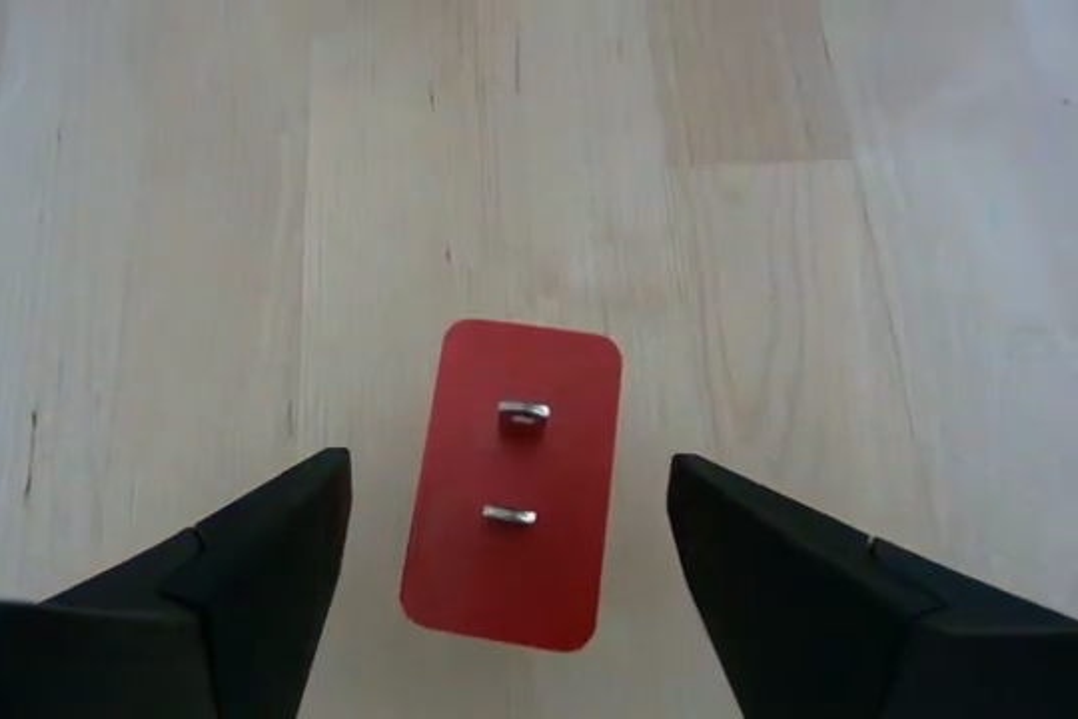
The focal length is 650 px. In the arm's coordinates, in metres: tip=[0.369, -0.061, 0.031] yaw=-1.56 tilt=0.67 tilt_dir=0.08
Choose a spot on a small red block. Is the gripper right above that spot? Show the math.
Small red block: at (514, 486)
Spot straight below the gripper: (506, 478)
Offset right in the image ≈ 0.001 m
Offset up in the image ≈ -0.004 m
Image right, in the arm's axes = (cos(yaw), sin(yaw)) = (cos(-1.56), sin(-1.56)) = (0.011, -1.000)
Image up, in the arm's axes = (-sin(yaw), cos(yaw)) = (1.000, 0.011)
Move = offset right × image right + offset up × image up = 0.001 × (0.011, -1.000) + (-0.004) × (1.000, 0.011) = (-0.004, -0.001) m
Goal = tip + move = (0.369, -0.061) + (-0.004, -0.001) = (0.365, -0.062) m
Length of the move = √((-0.004)² + (-0.001)²) = 0.004 m
Lined up (within 0.02 m)? 0.004 < 0.02, so yes
